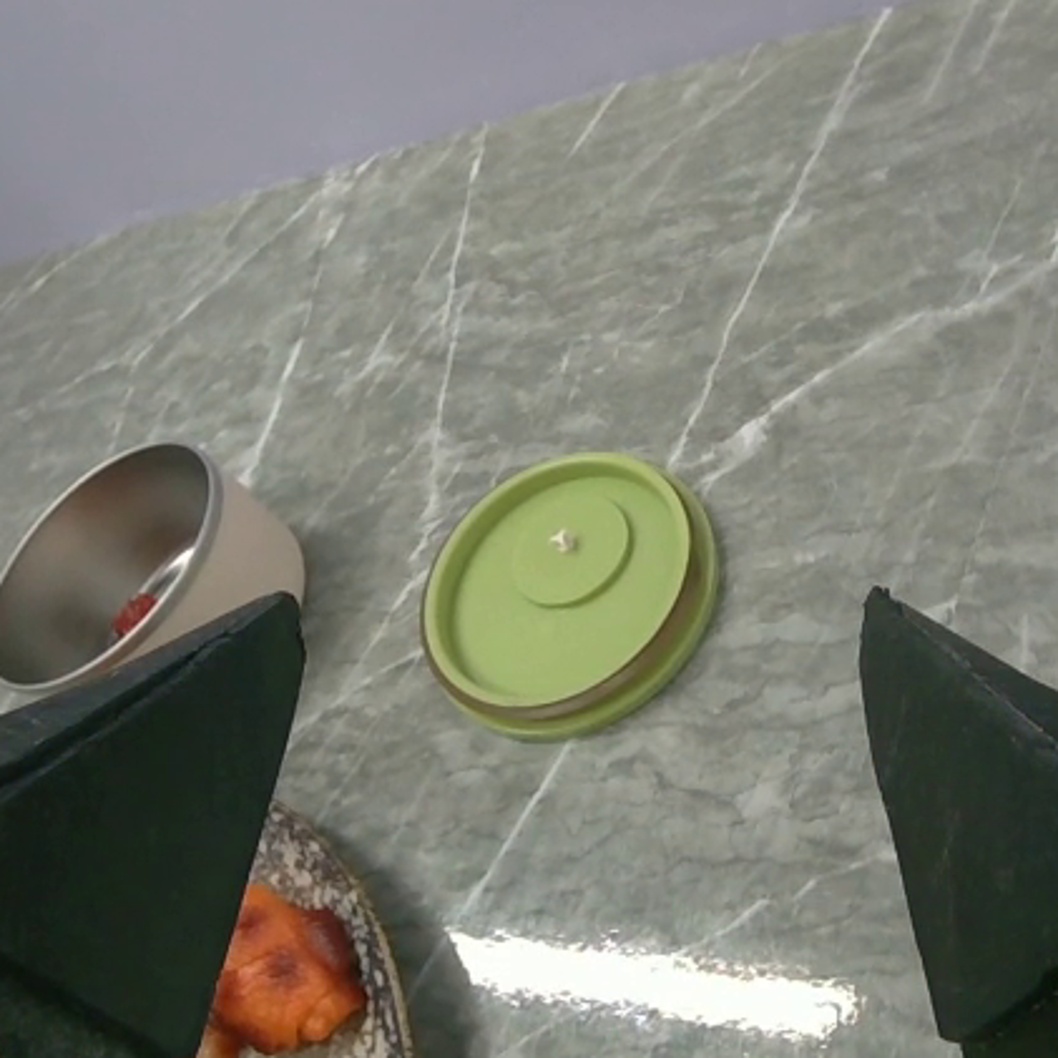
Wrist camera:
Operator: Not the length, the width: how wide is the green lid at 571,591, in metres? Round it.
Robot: 0.11
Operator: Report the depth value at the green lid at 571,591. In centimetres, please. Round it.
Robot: 35
